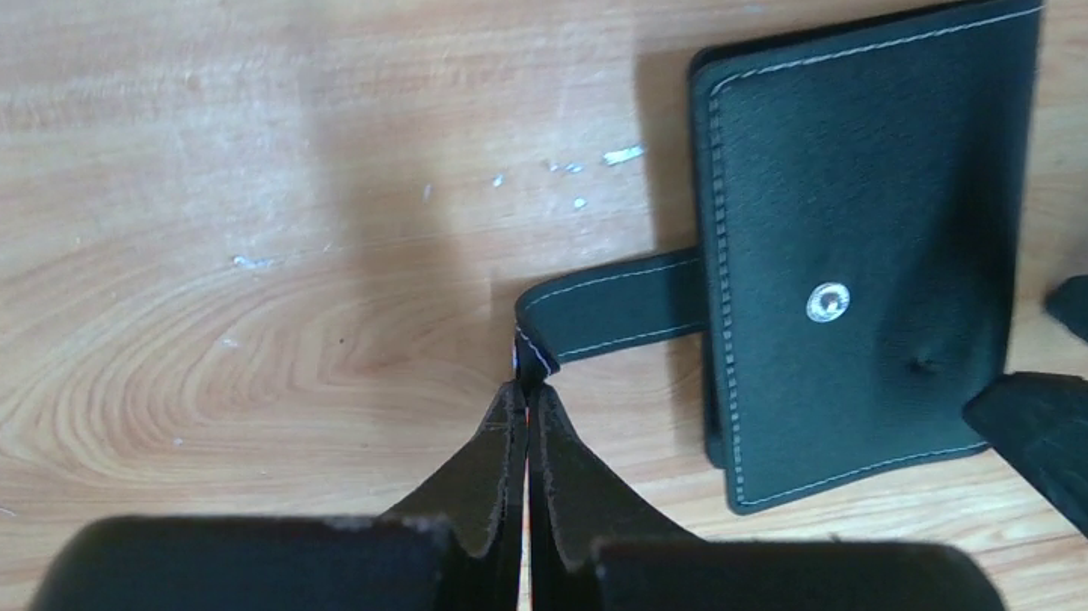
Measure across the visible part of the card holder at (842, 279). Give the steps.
Physical size: about 11.3 cm
Edges: (743, 512), (791, 35)
Apparent size = sqrt((791 - 743)^2 + (512 - 35)^2) = 479 px
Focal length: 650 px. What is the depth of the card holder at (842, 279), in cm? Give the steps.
Depth = focal length * physical size / apparent size = 650 * 11.3 / 479 = 15.3 cm
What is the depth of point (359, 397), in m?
0.147
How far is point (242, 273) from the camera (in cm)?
13.1
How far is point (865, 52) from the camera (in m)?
0.126
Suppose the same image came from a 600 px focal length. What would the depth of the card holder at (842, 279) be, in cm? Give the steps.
Depth = focal length * physical size / apparent size = 600 * 11.3 / 479 = 14.2 cm
